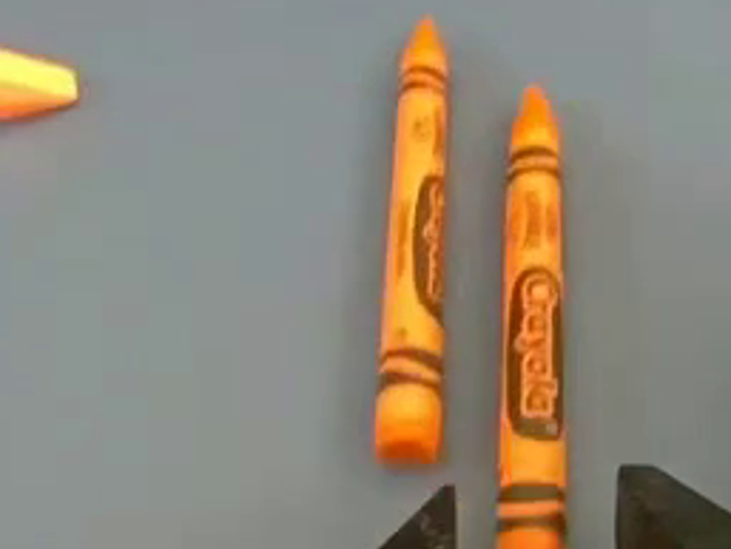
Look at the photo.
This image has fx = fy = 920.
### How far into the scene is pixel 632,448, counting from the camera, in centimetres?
Approximately 12.6 cm.

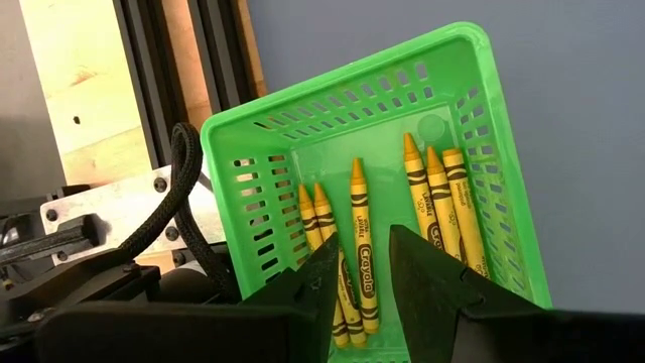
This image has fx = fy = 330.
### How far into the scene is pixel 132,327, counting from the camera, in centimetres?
Approximately 3.6 cm.

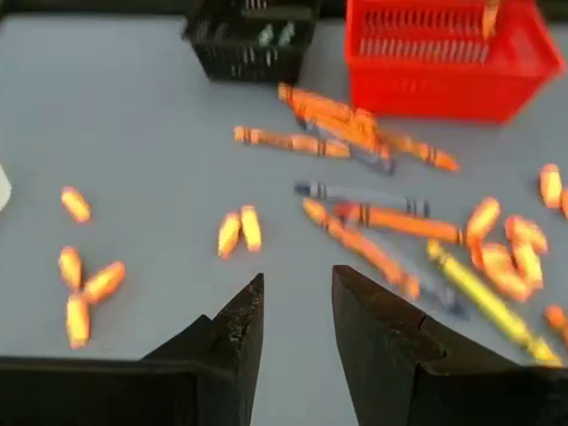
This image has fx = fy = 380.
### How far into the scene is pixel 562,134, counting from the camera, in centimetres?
Approximately 32.1 cm.

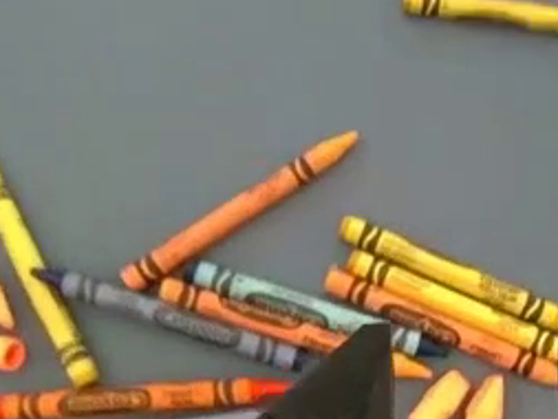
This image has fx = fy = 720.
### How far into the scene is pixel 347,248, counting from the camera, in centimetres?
Approximately 24.8 cm.

